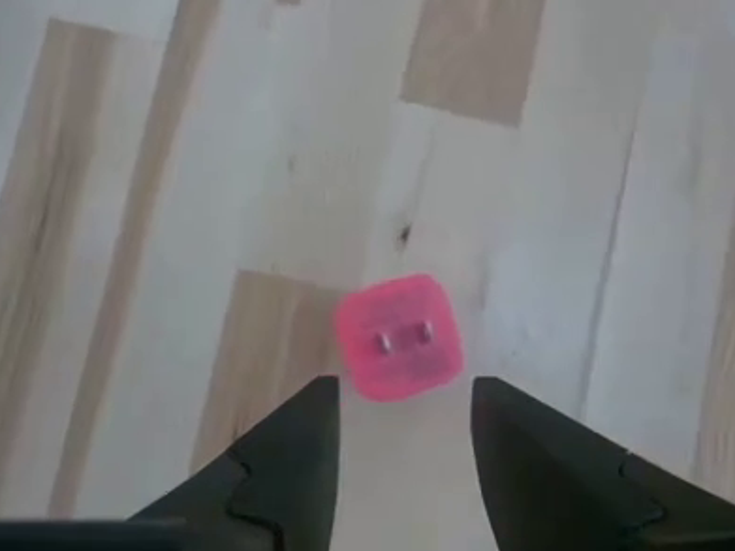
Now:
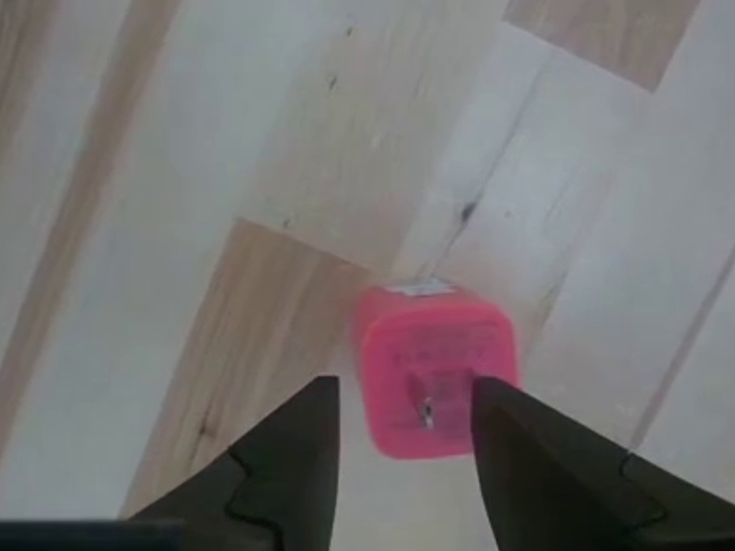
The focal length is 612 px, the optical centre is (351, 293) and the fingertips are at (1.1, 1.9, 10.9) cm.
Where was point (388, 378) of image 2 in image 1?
[362, 338]
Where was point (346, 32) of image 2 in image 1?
[296, 129]
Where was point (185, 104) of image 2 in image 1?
[190, 194]
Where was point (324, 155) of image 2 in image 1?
[294, 213]
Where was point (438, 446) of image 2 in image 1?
[408, 386]
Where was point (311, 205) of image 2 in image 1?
[290, 251]
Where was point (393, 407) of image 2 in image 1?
[367, 361]
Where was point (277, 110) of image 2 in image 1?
[256, 188]
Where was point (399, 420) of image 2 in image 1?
[374, 370]
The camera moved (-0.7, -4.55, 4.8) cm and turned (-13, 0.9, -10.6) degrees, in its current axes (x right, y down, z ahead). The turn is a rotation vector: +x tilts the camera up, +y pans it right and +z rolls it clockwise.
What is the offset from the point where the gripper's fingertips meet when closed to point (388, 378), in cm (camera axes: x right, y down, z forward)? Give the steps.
In image 1: (362, 338)
Lens distortion: small
With the camera's turn undone = (362, 338) rotated by (13, -0.9, 10.6) degrees = (357, 199)
Parallax in y = 199 - 378 = -179 px
Pixels from centre = 199 - 293 = -94 px
Depth = (focal length * move down - pixels from centre * move ahead) / parallax = (612 * (-4.55) - (-94) * 4.8) / (-179) = (-2784.6 - (-451.2)) / (-179) = -2333.4 / (-179) = 13.0 cm
Right of the camera = (x - centre x) * depth / focal length = (388 - 351) * 13.0 / 612 = 0.8 cm
Down from the camera = (y - centre y) * depth / focal length = (378 - 293) * 13.0 / 612 = 1.8 cm
Offset = (right, down, depth) - fingertips = (0.8, 1.8, 13.0) - (1.1, 1.9, 10.9) = (-0.3, -0.1, 2.1) cm
Would the fingertips close on that exact spot? no
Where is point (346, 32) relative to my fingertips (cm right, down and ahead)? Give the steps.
In image 1: (296, 129)
Lens distortion: small
With the camera's turn undone = (296, 129) rotated by (13, -0.9, 10.6) degrees = (328, -41)
Parallax in y = -41 - 32 = -73 px
Pixels from centre = -41 - 293 = -334 px
Depth = (focal length * move down - pixels from centre * move ahead) / parallax = (612 * (-4.55) - (-334) * 4.8) / (-73) = (-2784.6 - (-1603.2)) / (-73) = -1181.4 / (-73) = 16.2 cm
Right of the camera = (x - centre x) * depth / focal length = (346 - 351) * 16.2 / 612 = -0.1 cm
Down from the camera = (y - centre y) * depth / focal length = (32 - 293) * 16.2 / 612 = -6.9 cm
Offset = (right, down, depth) - fingertips = (-0.1, -6.9, 16.2) - (1.1, 1.9, 10.9) = (-1.2, -8.8, 5.3) cm
Would the fingertips close on that exact spot? no
